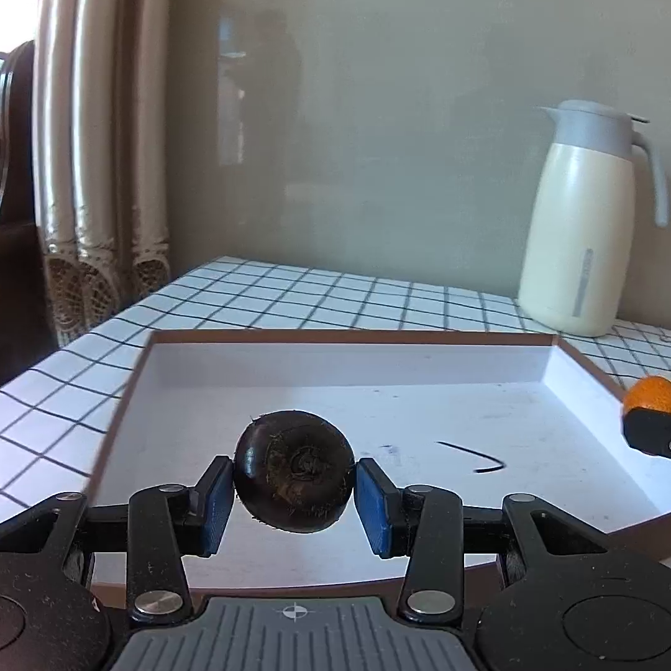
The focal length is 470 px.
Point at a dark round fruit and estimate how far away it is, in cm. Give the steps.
Position in the image: (294, 461)
Edges: (279, 528), (308, 413)
Size in pixels = sqrt((308 - 279)^2 + (528 - 413)^2) = 119 px
Actual size ≈ 3.7 cm
Depth = focal length * actual size / size in pixels = 470 * 3.7 / 119 = 14.6 cm
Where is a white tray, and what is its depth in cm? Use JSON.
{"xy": [525, 399], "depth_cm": 34.9}
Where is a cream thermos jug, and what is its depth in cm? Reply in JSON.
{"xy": [580, 234], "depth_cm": 43.4}
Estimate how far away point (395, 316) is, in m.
0.504
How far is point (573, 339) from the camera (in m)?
0.476
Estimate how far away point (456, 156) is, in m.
0.561
